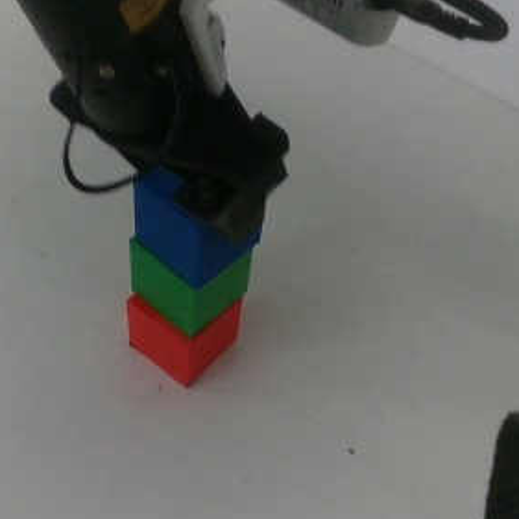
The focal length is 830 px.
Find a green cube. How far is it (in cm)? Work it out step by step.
Position in the image: (191, 307)
Opposite edges: (132, 284), (240, 296)
Apparent size = √((240 - 132)² + (296 - 284)²) = 109 px
Real size ≈ 6.3 cm
Depth = focal length × real size / apparent size = 830 × 6.3 / 109 = 48.0 cm
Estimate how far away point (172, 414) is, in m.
0.505
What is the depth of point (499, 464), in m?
0.115
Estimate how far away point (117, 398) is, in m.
0.510
